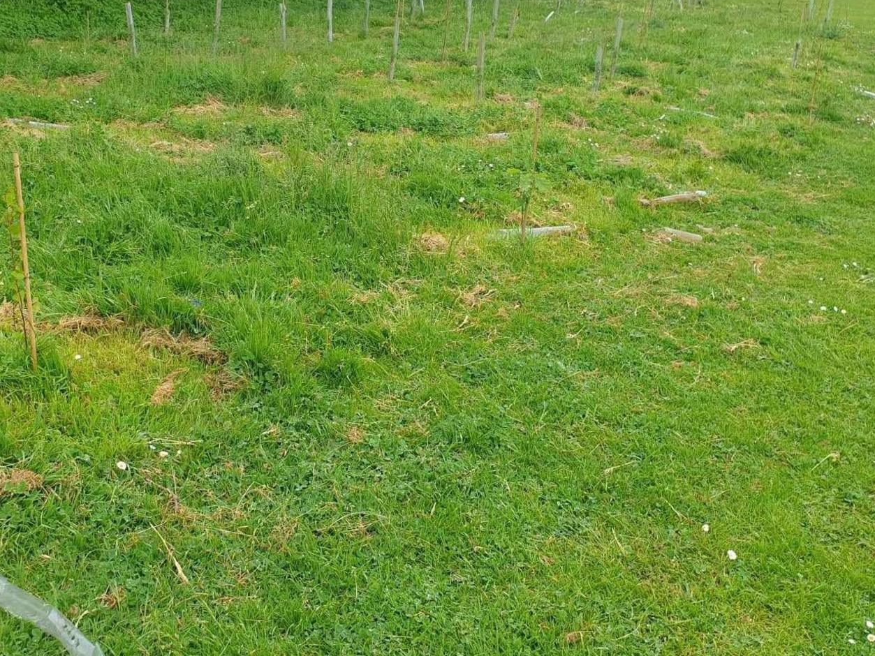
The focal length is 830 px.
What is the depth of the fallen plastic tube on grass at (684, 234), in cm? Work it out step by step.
Edges: (659, 230), (703, 240)
Physical size ~ 33.7 cm
Size in the image = sqrt((703 - 659)**2 + (240 - 230)**2) = 45 px
Depth = focal length * physical size / size in the image = 830 * 33.7 / 45 = 621.6 cm
